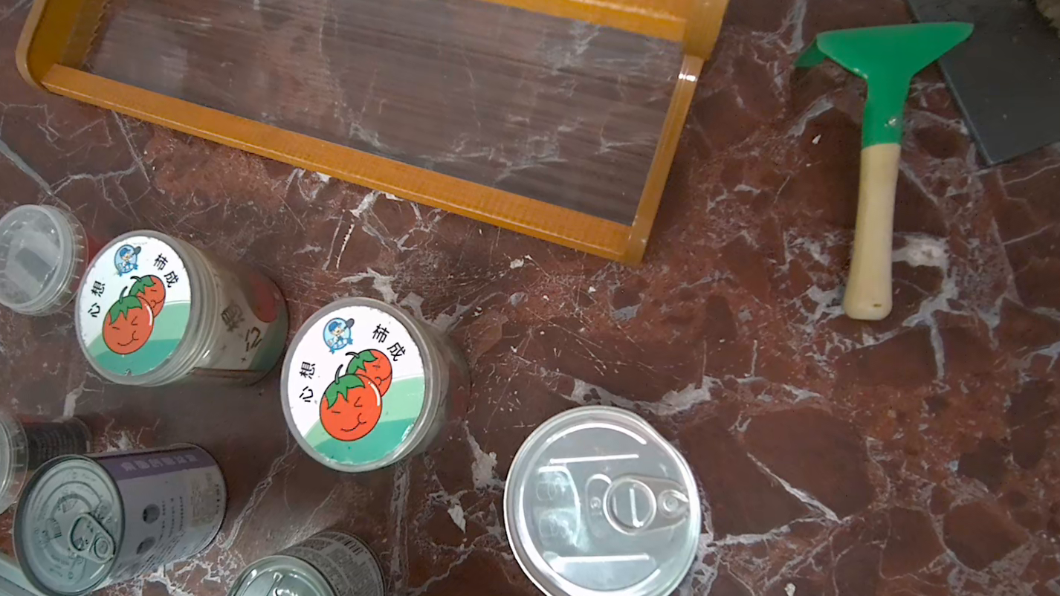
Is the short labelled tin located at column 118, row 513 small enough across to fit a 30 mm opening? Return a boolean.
False

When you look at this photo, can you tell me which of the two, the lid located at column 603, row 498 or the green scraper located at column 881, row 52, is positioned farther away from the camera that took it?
The green scraper

